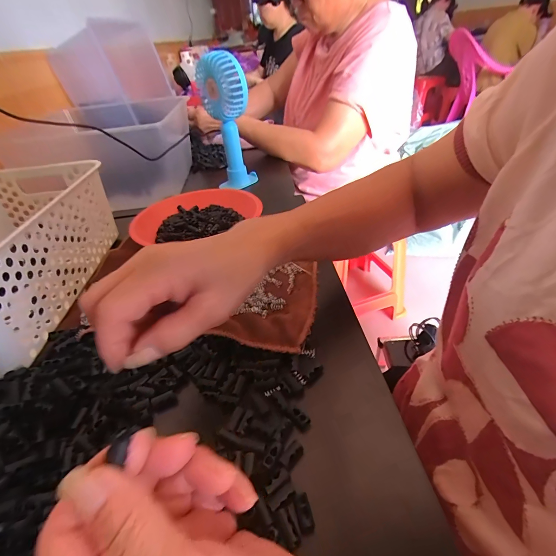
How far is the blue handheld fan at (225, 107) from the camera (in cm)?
57.2
